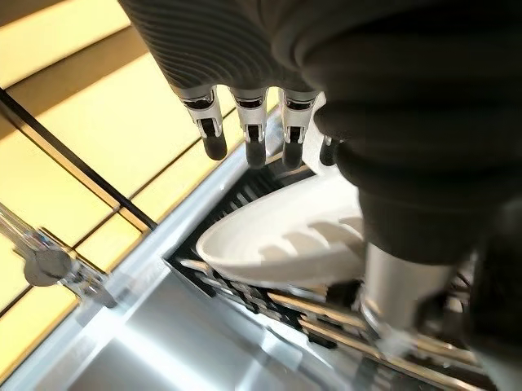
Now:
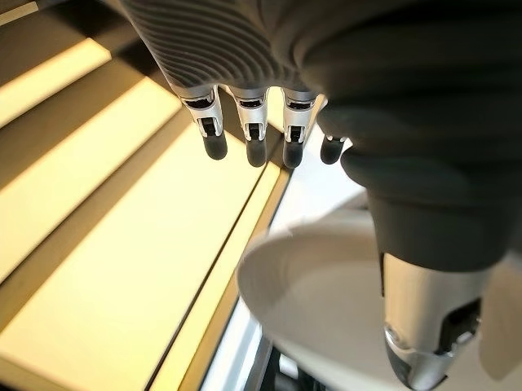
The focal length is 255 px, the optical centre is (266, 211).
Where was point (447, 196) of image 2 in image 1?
on the gripper
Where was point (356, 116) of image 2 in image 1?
on the gripper
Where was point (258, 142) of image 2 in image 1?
on the gripper
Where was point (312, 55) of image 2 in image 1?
on the gripper
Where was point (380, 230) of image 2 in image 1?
on the gripper
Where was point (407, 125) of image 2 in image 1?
on the gripper
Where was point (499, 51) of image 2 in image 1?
on the gripper
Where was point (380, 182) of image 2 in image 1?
on the gripper
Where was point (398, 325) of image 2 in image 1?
on the gripper
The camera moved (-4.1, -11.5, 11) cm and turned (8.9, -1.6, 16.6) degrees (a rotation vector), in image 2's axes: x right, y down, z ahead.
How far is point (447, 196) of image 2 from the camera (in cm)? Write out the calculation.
In image 1: it moves with the camera, so can't triangulate
Depth by eye: about 5.3 cm
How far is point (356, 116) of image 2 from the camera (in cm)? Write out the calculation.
In image 1: it moves with the camera, so can't triangulate
Depth by eye: about 5.5 cm
